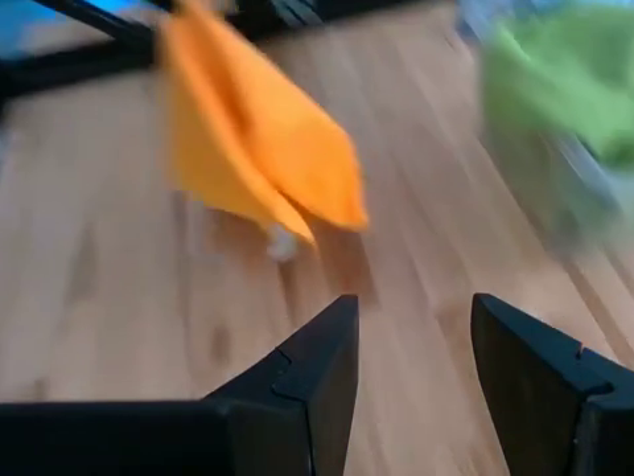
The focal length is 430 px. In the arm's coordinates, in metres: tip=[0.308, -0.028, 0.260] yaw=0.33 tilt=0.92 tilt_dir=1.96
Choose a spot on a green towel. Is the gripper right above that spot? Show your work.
Green towel: pixel (593, 77)
Where the gripper would land: (419, 444)
Gap right in the picture ≈ 0.146 m
Gap up in the picture ≈ 0.244 m
Picture right, in the arm's axes = (cos(yaw), sin(yaw)) = (cos(0.33), sin(0.33)) = (0.946, 0.324)
Picture up, in the arm's axes = (-sin(yaw), cos(yaw)) = (-0.324, 0.946)
Move = gap right × picture right + gap up × picture up = 0.146 × (0.946, 0.324) + 0.244 × (-0.324, 0.946) = (0.059, 0.278) m
New position = tip + move = (0.308, -0.028) + (0.059, 0.278) = (0.367, 0.250) m
Length of the move = √(0.059² + 0.278²) = 0.284 m
Lined up (within 0.02 m)? 0.284 ≥ 0.02, so no
